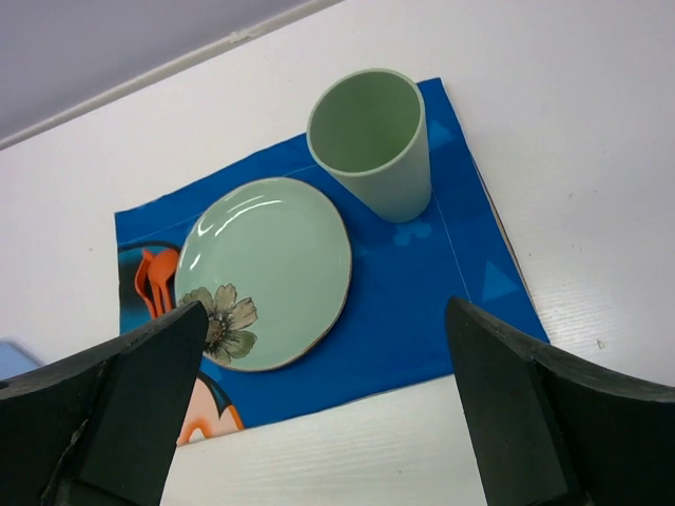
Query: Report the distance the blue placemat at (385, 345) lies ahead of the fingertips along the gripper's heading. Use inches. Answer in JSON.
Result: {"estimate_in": 3.8}
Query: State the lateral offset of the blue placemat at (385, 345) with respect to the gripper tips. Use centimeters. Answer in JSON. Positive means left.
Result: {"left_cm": -4.6}
